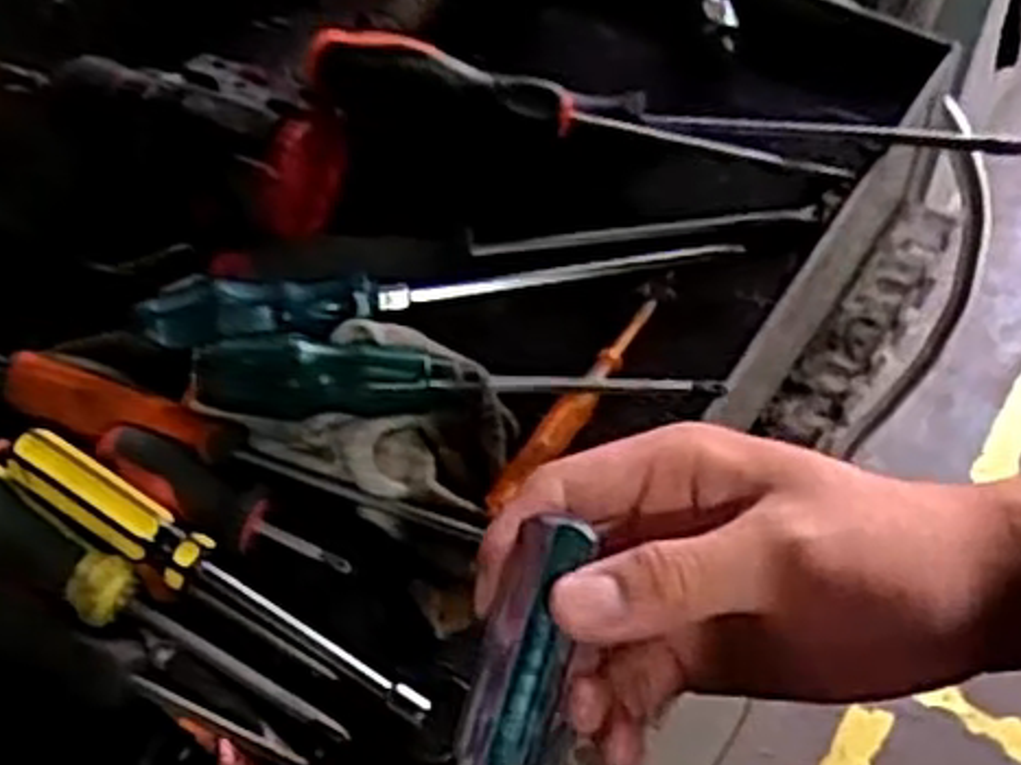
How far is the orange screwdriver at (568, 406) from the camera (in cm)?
52.1
